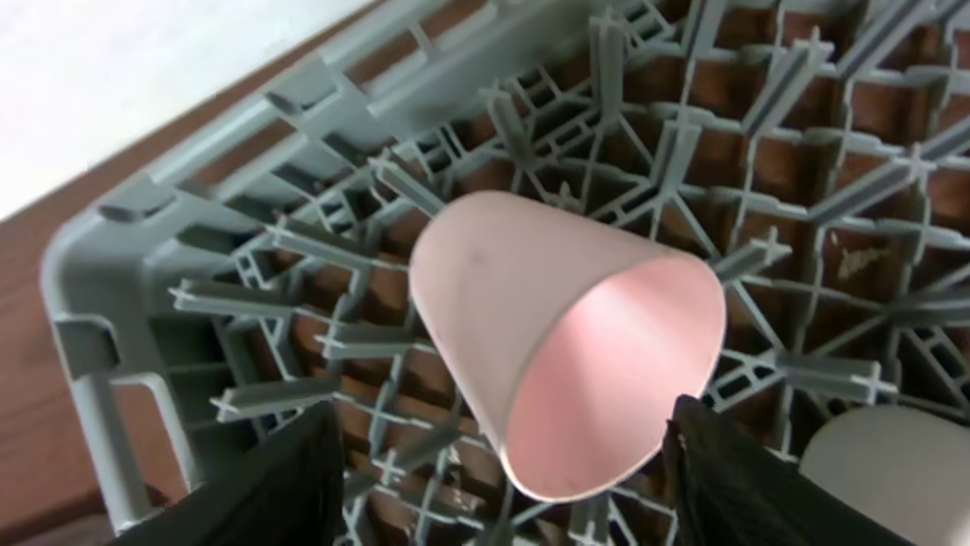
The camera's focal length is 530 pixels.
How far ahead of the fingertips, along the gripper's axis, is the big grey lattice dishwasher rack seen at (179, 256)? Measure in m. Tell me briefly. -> 0.183 m or so.
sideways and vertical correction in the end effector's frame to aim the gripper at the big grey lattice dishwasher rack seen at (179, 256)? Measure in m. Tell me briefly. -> It's 0.173 m to the left and 0.048 m down.
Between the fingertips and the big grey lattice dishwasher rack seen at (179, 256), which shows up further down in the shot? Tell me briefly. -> In the shot, the fingertips appear further down.
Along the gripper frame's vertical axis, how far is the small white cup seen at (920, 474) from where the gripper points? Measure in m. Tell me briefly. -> Estimate: 0.074 m down.
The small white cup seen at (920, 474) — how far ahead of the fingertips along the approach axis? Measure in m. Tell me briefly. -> Approximately 0.061 m.
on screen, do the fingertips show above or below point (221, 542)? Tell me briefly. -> The fingertips appear above point (221, 542) in the frame.
